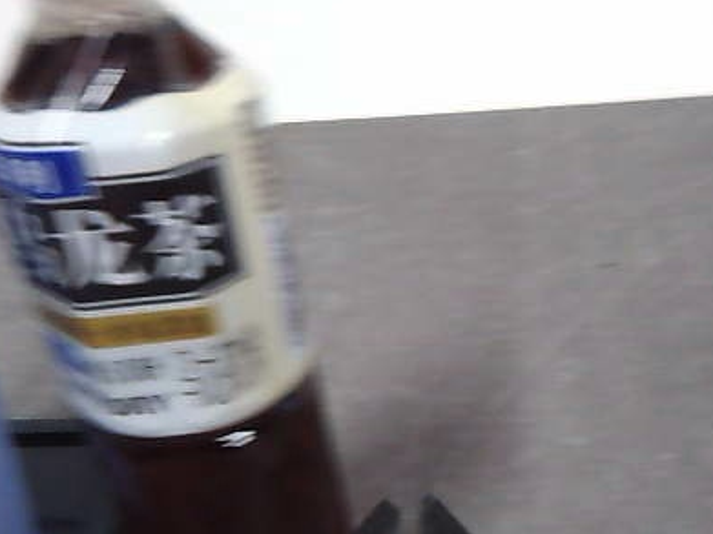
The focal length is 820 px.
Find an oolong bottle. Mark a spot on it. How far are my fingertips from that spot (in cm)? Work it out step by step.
Where the fingertips would meet: at (411, 526), depth: about 12.3 cm
Oolong bottle: at (161, 312), depth: about 17.7 cm
Ahead = object depth - fingertip depth = 17.7 - 12.3 = 5.4 cm
Right of the fingertips: about -5.3 cm
Down from the fingertips: about -3.3 cm
Distance = sqrt(ahead^2 + right^2 + down^2) = sqrt(5.4^2 + (-5.3)^2 + (-3.3)^2) = 8.3 cm
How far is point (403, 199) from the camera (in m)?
0.528
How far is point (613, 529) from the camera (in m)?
0.276
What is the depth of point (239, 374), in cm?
19.0
